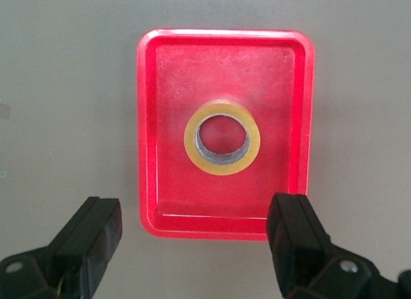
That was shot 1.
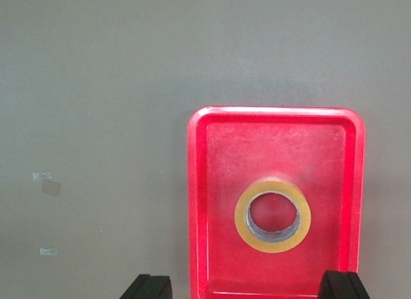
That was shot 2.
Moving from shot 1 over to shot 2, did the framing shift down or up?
Up.
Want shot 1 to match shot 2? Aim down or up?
Up.
